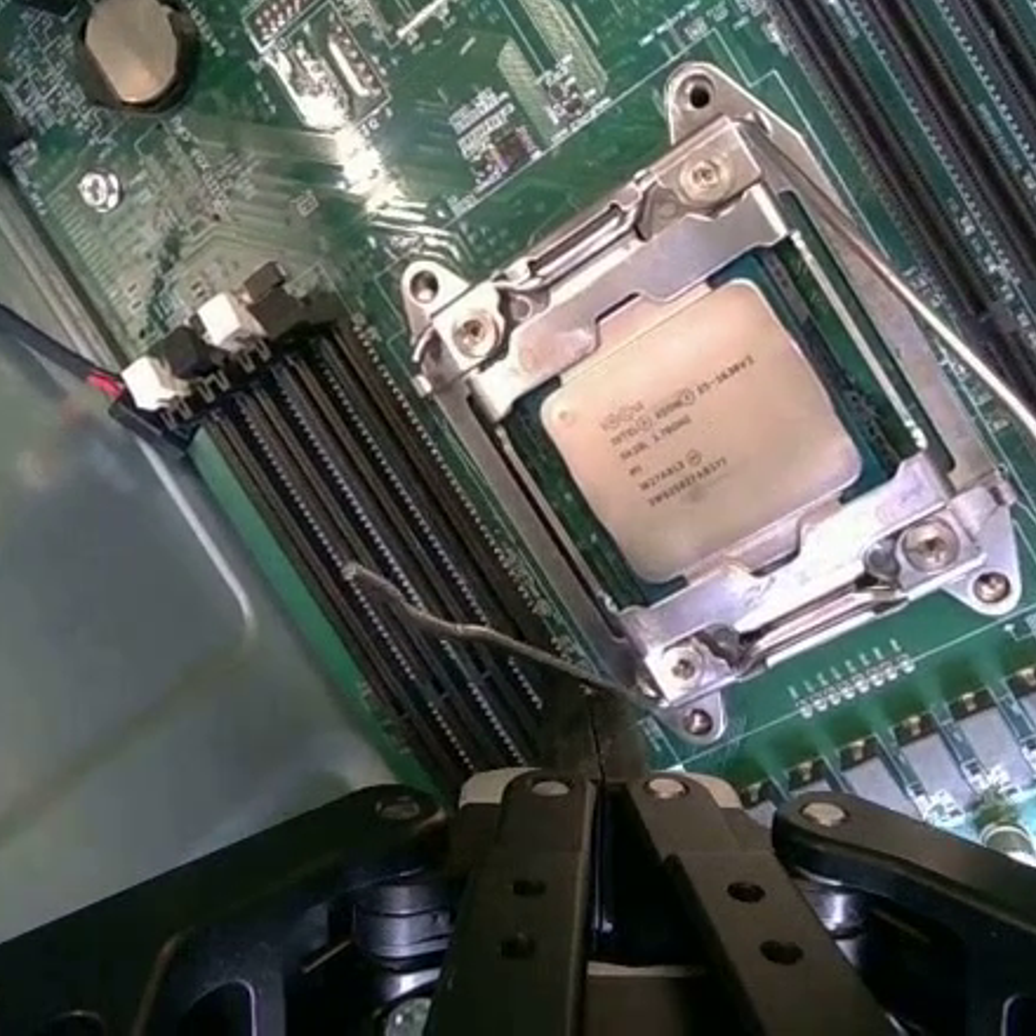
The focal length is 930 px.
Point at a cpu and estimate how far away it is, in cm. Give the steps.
Location: (702, 429)
Endpoints: (577, 488), (807, 358)
Span in the image = sqrt((807 - 577)^2 + (488 - 358)^2) = 264 px
Physical span: about 4.4 cm
Depth = focal length * physical span / span in the image = 930 * 4.4 / 264 = 15.5 cm
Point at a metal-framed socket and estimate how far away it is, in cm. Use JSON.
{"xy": [467, 335], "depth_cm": 16.4}
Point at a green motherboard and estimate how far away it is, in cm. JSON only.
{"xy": [538, 48], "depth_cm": 15.5}
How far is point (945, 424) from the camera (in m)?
0.150
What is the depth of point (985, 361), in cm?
14.5
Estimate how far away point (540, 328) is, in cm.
15.8
